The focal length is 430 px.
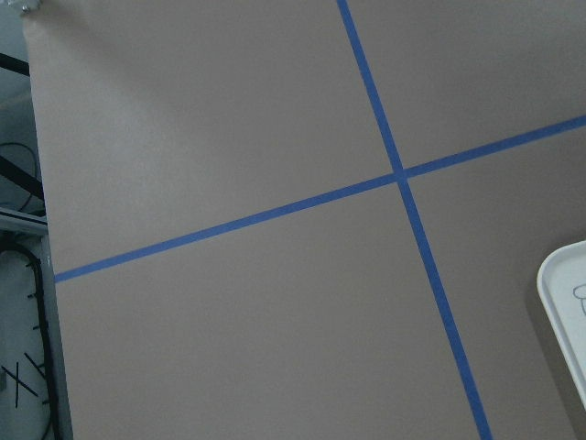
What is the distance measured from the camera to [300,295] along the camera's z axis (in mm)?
418

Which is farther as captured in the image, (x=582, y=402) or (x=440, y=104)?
(x=440, y=104)

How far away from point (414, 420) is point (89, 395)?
1.078 ft

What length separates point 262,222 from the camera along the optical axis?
440 mm

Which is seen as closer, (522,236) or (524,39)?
(522,236)

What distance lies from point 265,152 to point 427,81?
180mm

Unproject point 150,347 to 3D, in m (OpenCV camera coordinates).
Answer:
(-0.148, 0.130, 0.441)

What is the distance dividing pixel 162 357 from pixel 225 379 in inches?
2.83

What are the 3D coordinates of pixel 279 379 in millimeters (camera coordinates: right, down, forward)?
(-13, 151, 408)

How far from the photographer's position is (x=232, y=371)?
0.419 meters

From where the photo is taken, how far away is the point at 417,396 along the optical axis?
0.379 m

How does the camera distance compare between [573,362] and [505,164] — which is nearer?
[573,362]

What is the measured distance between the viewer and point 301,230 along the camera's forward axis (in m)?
0.430

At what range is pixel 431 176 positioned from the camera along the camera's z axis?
41.2cm

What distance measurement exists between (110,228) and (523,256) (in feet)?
1.385

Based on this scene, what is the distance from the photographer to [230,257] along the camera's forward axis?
0.441 metres

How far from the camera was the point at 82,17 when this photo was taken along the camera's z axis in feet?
1.774

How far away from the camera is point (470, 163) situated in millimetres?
406

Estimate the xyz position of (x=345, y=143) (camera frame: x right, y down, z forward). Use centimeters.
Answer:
(5.3, -8.1, 43.7)

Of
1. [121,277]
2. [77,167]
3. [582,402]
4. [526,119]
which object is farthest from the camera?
[77,167]

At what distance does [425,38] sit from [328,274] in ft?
0.862

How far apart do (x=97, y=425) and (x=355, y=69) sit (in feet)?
1.502

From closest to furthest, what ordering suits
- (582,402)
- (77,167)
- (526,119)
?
(582,402), (526,119), (77,167)
